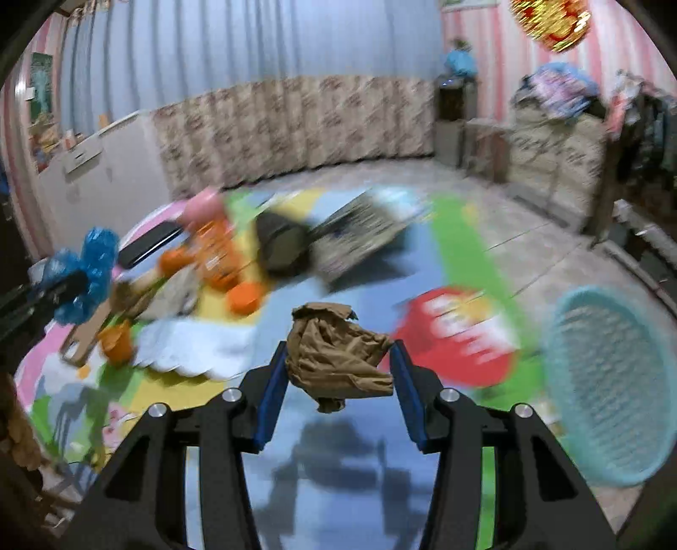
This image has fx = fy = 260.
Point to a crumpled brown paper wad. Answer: (334, 356)
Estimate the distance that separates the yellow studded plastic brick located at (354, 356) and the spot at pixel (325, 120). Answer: No yellow studded plastic brick in view, so I can't say.
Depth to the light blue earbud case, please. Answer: This image doesn't seem to have a light blue earbud case in it.
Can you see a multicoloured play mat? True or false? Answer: True.
